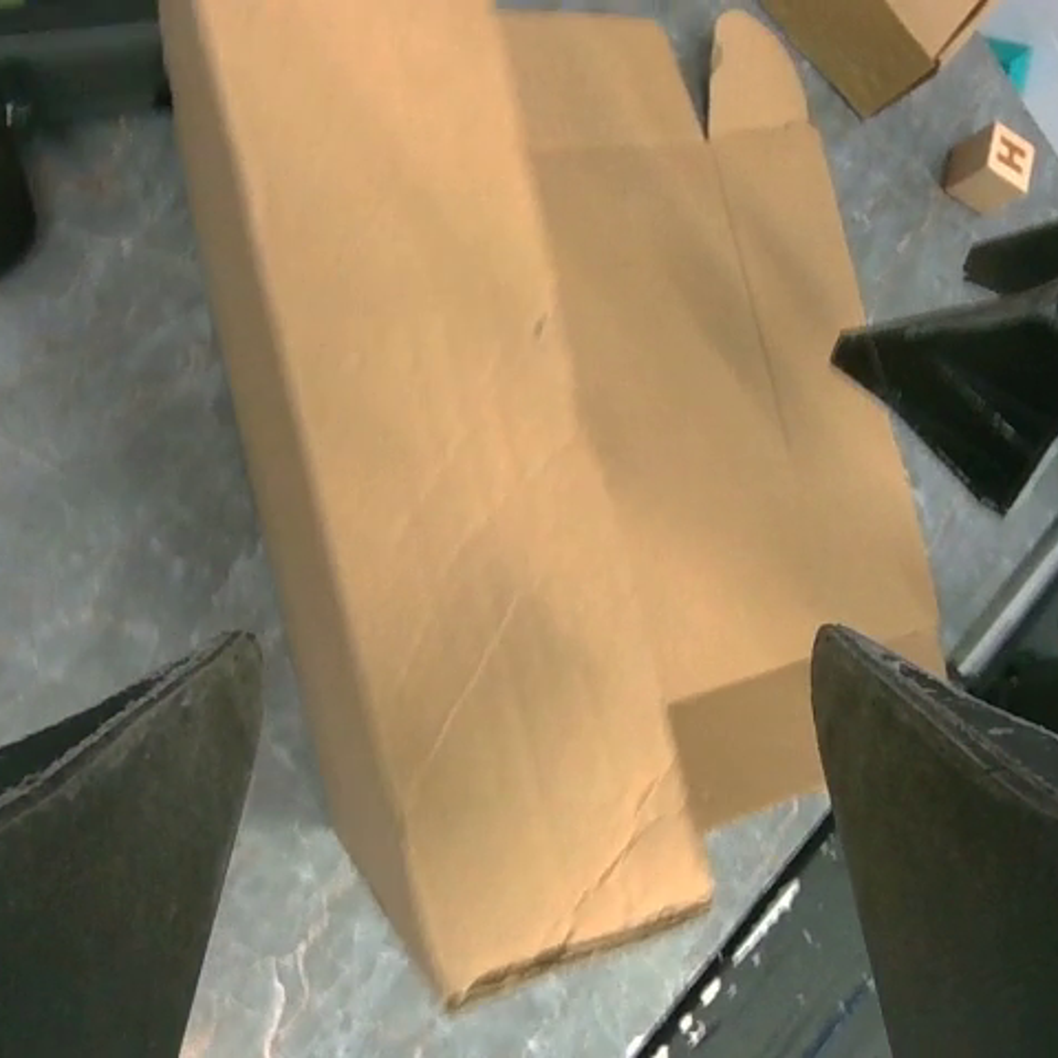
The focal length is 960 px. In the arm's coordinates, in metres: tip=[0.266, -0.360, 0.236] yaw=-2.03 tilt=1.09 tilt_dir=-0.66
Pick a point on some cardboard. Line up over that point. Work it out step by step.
Cardboard: at (580, 483)
Spot straight below the gripper: (463, 660)
Gap right in the image ≈ 0.023 m
Gap up in the image ≈ 0.036 m
Image right, in the arm's axes = (cos(yaw), sin(yaw)) = (cos(-2.03), sin(-2.03)) = (-0.443, -0.896)
Image up, in the arm's axes = (-sin(yaw), cos(yaw)) = (0.896, -0.443)
Move = gap right × image right + gap up × image up = 0.023 × (-0.443, -0.896) + 0.036 × (0.896, -0.443) = (0.022, -0.037) m
New position = tip + move = (0.266, -0.360) + (0.022, -0.037) = (0.288, -0.397) m
Length of the move = √(0.022² + (-0.037)²) = 0.043 m
Already lined up (within 0.02 m)? 0.043 ≥ 0.02, so no
